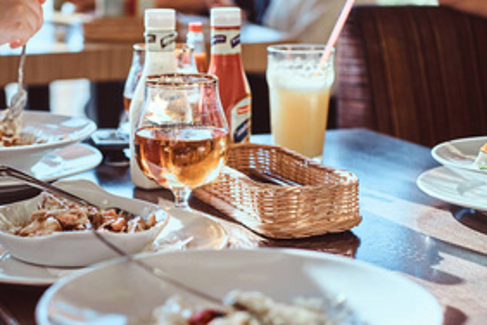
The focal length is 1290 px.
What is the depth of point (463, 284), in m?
1.130
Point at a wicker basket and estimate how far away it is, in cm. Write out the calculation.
Position in the image: (284, 192)
Edges: (197, 189), (358, 206)
Size in the image = sqrt((358 - 197)**2 + (206 - 189)**2) = 162 px
Real size ~ 16.0 cm
Depth = focal length * real size / size in the image = 1290 * 16.0 / 162 = 127.4 cm
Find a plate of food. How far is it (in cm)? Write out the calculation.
Position in the image: (247, 322)
Edges: (37, 315), (441, 318)
Size in the image = sqrt((441 - 37)**2 + (318 - 315)**2) = 404 px
Real size ~ 27.8 cm
Depth = focal length * real size / size in the image = 1290 * 27.8 / 404 = 88.8 cm
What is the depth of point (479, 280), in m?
1.140
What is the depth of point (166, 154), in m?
1.252
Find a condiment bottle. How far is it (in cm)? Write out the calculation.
Position in the image: (151, 68)
Edges: (133, 182), (164, 9)
Size in the image = sqrt((164 - 133)**2 + (182 - 9)**2) = 176 px
Real size ~ 19.7 cm
Depth = focal length * real size / size in the image = 1290 * 19.7 / 176 = 144.4 cm
